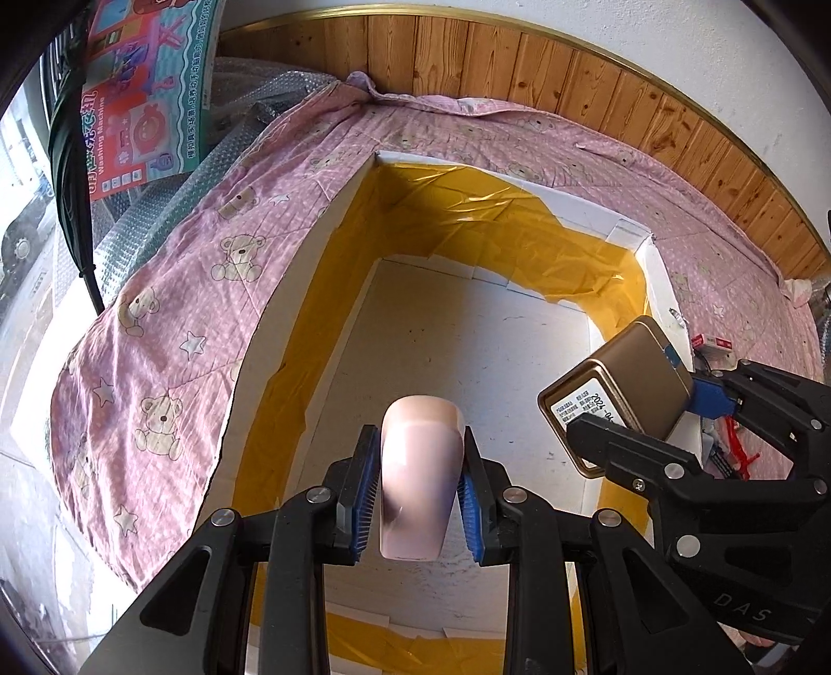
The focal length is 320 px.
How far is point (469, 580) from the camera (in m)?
0.18
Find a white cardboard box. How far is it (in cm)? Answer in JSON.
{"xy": [524, 295], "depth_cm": 29.2}
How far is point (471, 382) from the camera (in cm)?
25.0
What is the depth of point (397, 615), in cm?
16.7
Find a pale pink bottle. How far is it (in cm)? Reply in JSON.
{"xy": [419, 468], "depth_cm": 8.9}
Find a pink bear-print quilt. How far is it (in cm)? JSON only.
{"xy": [172, 333], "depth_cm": 24.6}
